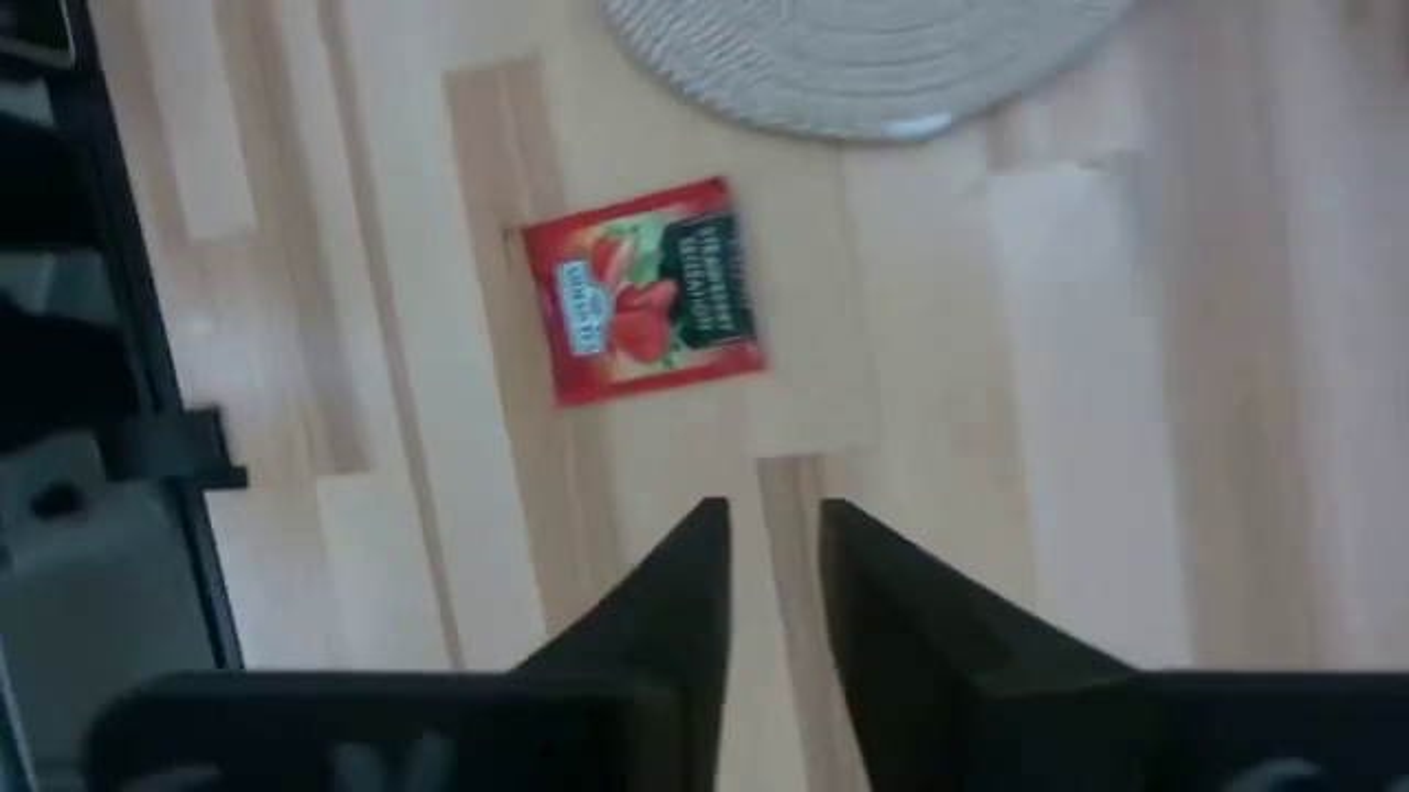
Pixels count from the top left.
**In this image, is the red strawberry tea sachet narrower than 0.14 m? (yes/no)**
yes

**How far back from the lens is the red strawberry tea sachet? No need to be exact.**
about 0.24 m

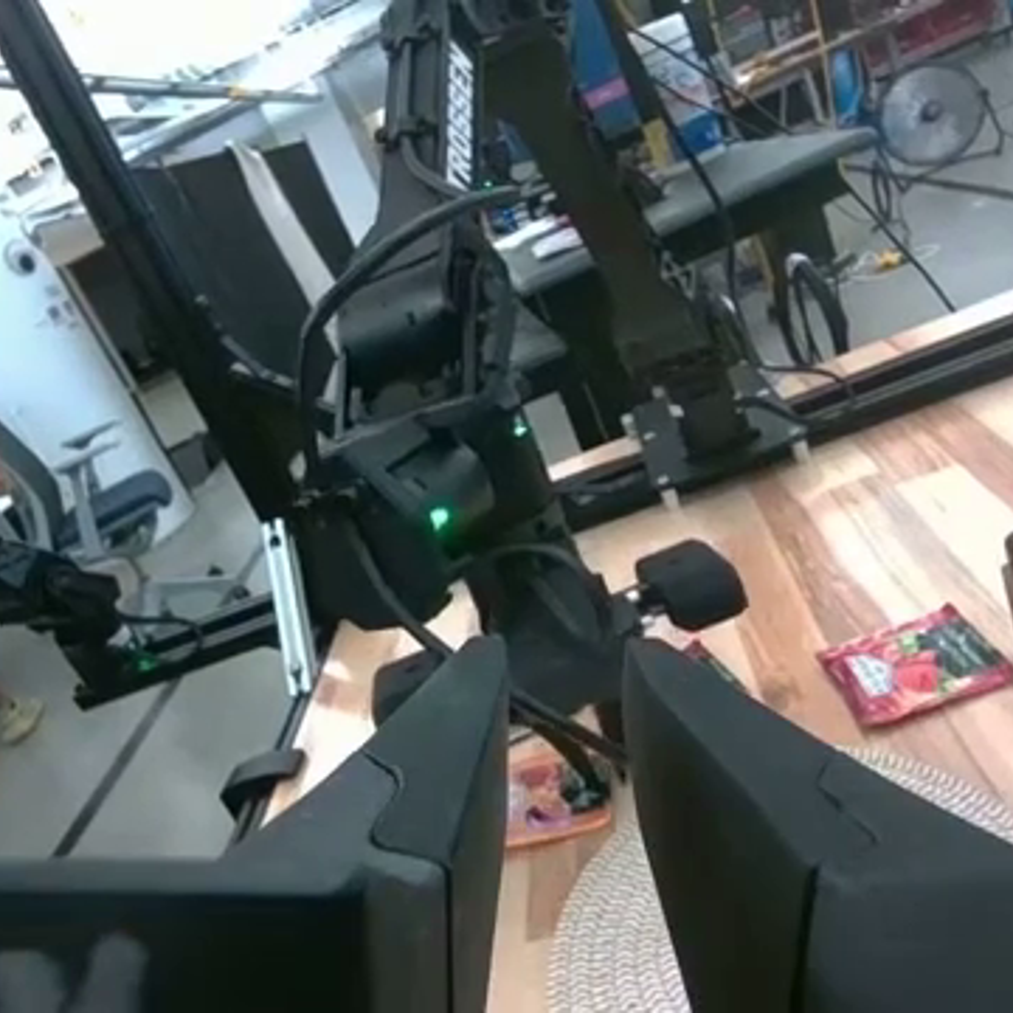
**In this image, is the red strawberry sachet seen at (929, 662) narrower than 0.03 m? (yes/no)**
no

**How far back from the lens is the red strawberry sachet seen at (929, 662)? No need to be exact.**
about 0.45 m

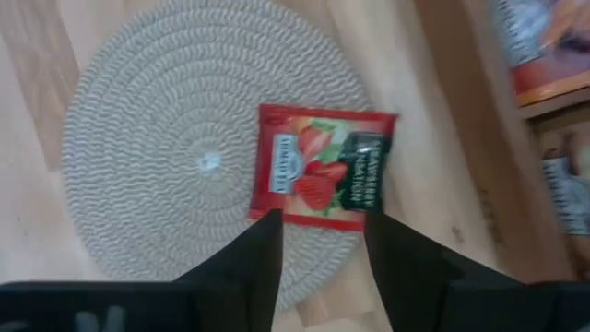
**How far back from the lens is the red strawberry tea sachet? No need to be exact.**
about 0.16 m

